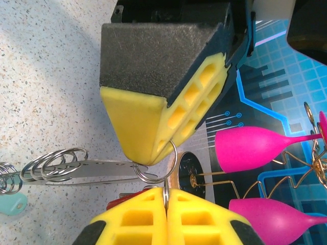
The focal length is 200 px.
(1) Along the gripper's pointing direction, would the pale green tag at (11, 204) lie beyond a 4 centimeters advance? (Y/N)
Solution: Y
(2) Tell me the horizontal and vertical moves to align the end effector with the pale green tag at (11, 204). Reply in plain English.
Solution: Relative to where the gripper currently aims, the pale green tag at (11, 204) lies 16.5 centimeters to the left and 9.8 centimeters down.
